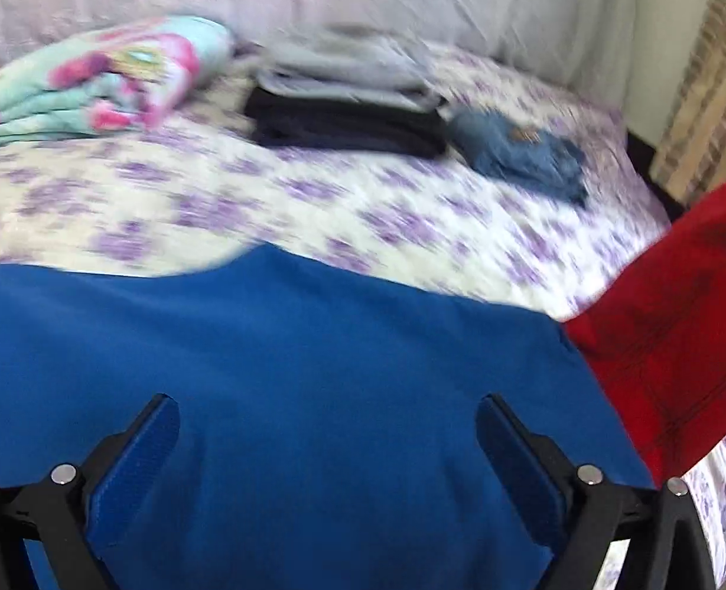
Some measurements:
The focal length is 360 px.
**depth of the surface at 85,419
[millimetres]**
107

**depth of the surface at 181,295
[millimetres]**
179

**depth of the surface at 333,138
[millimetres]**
409

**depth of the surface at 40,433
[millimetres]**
93

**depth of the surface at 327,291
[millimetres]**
206

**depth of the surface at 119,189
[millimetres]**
244

